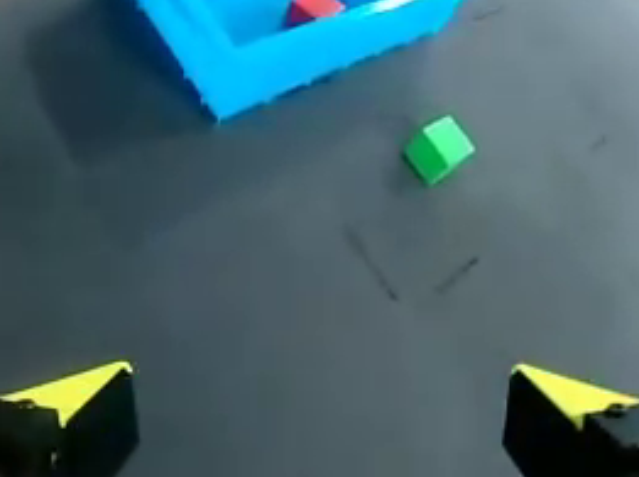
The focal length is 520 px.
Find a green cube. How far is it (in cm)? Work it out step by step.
Position in the image: (439, 147)
Endpoints: (414, 169), (461, 131)
Span in pixels = √((461 - 414)² + (169 - 131)²) = 60 px
Actual span ≈ 4.1 cm
Depth = focal length × actual span / span in pixels = 520 × 4.1 / 60 = 35.5 cm
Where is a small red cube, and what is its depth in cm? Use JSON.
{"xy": [314, 3], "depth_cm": 34.5}
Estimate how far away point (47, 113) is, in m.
0.289
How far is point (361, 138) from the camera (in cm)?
34.4
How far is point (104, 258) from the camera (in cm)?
26.1
